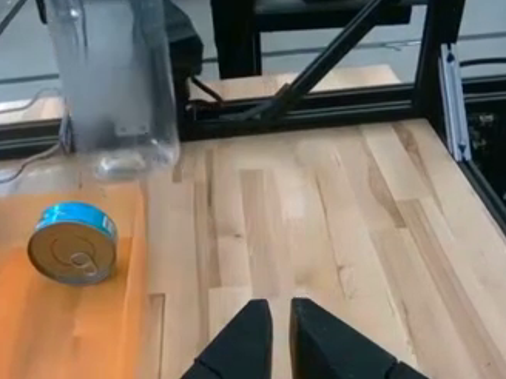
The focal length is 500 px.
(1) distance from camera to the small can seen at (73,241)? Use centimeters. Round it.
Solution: 48
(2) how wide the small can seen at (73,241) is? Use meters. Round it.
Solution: 0.08
